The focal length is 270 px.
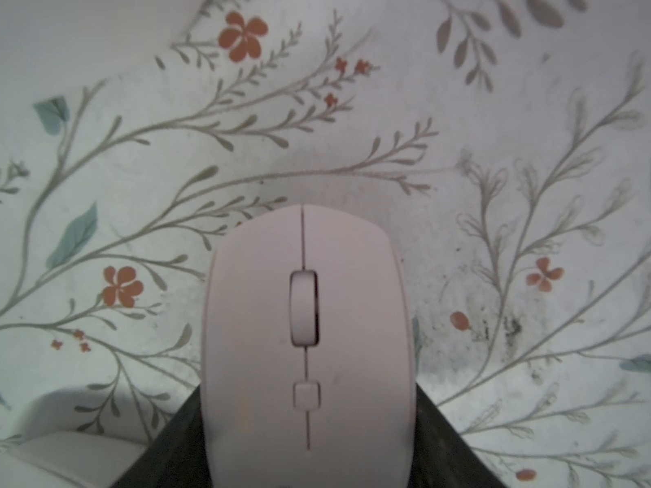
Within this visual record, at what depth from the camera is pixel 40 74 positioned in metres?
0.083

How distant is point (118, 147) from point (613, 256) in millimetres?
177

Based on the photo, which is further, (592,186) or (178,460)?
(592,186)

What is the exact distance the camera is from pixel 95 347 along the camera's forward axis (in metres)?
0.101

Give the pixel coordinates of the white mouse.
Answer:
(309, 338)

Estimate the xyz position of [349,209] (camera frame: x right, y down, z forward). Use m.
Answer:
(0.008, -0.011, 0.096)

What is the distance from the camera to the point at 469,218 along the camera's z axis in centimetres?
9.9

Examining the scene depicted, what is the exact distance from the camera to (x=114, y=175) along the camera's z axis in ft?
0.295

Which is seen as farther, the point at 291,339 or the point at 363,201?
the point at 363,201

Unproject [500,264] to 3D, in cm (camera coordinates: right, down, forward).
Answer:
(6.3, 0.7, 10.3)

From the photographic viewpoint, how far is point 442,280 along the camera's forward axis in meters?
0.103

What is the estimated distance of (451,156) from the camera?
0.095 metres

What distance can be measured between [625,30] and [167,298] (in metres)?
0.173

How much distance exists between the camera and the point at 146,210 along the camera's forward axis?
93 mm

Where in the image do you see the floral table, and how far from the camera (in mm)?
[90, 127], 87 mm

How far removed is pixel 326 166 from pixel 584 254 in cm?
9.7

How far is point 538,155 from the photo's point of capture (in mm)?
96

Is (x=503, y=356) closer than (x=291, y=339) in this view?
No

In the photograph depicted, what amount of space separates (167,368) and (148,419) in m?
0.023
